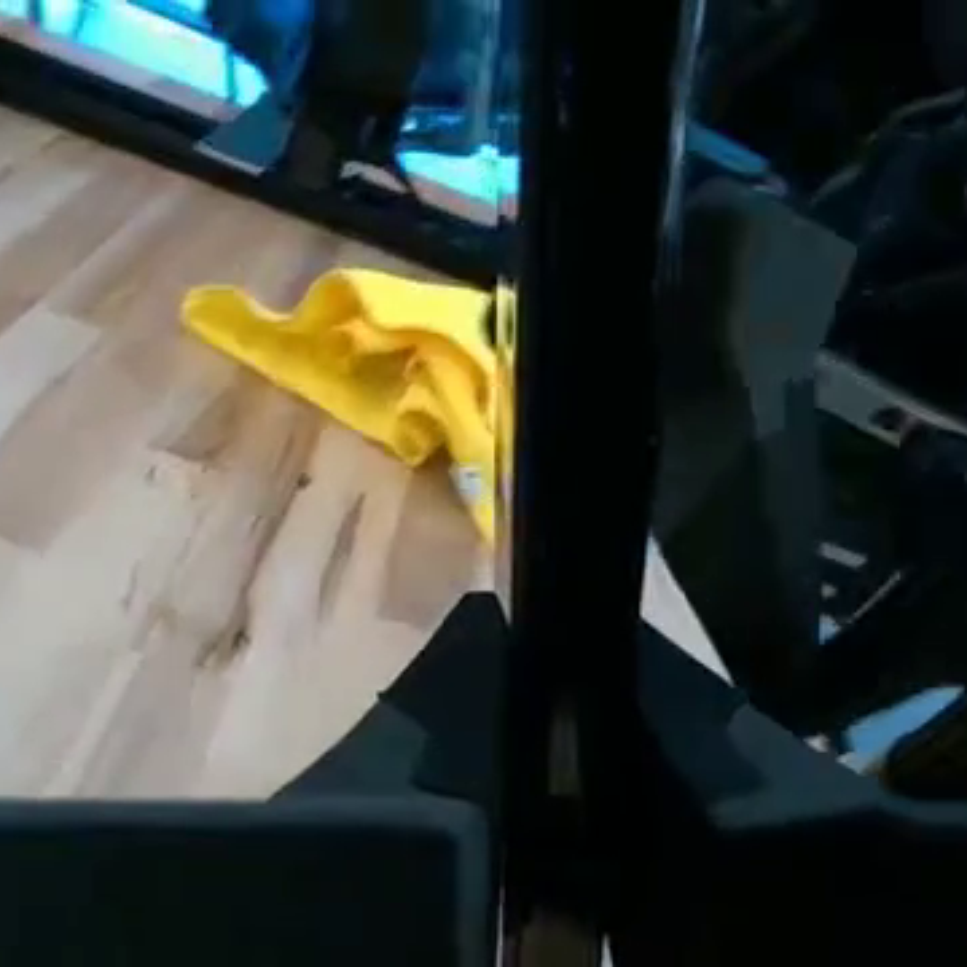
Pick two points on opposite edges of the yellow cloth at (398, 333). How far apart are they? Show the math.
True span ≈ 9.0 cm
Edge pixels: (339, 418), (432, 286)
Span in the image = √((432 − 339)² + (418 − 286)²) = 161 px
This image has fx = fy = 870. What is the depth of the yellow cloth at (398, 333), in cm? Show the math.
Depth = focal length × true span / span in the image = 870 × 9.0 / 161 = 48.6 cm
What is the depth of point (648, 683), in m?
0.08
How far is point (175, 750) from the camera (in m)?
0.32
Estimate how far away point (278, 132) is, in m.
0.65
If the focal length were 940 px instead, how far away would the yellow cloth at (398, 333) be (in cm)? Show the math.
Depth = focal length × true span / span in the image = 940 × 9.0 / 161 = 52.5 cm
